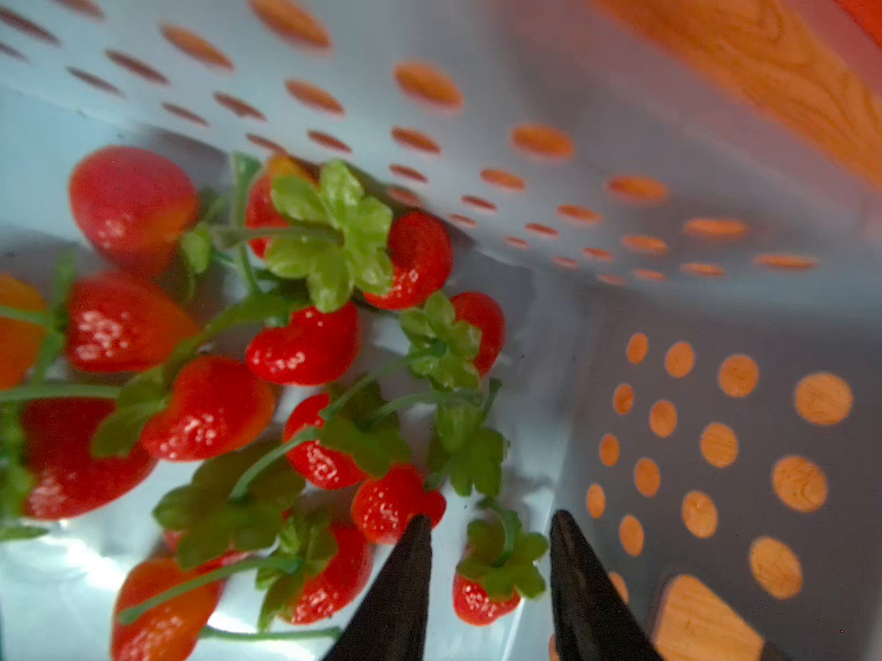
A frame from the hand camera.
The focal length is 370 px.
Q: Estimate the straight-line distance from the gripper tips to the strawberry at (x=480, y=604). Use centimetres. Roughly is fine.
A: 3
